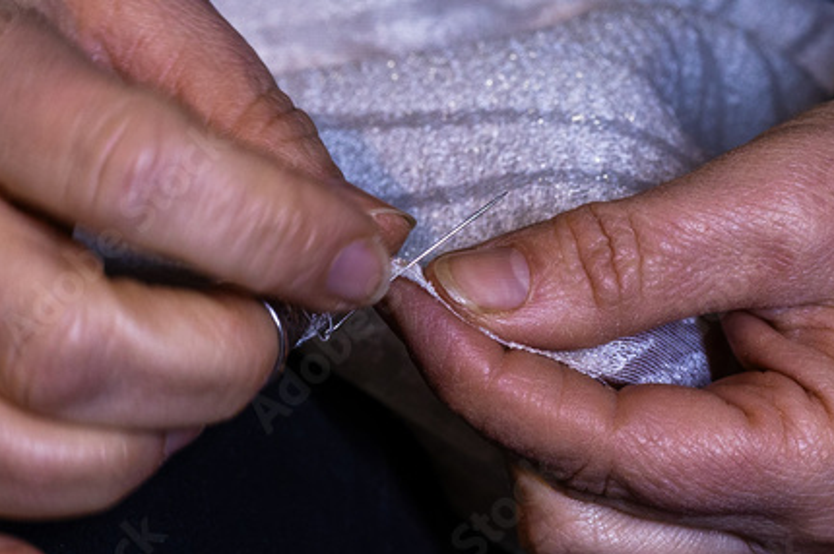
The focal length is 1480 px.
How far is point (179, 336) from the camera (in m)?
0.185
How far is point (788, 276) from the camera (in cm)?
23.0
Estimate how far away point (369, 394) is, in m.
0.279
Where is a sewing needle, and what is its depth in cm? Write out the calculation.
Location: (425, 254)
Endpoints: (320, 338), (507, 192)
Apparent span = √((507 - 320)² + (338 - 192)²) = 237 px
True span ≈ 3.8 cm
Distance from the camera = focal length × true span / apparent span = 1480 × 3.8 / 237 = 23.7 cm
